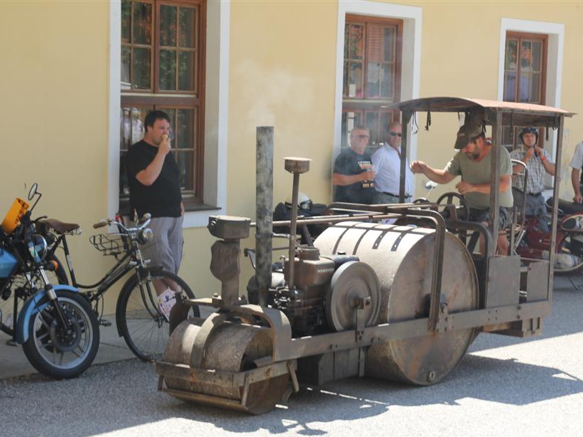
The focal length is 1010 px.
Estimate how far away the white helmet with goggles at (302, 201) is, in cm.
1016.4
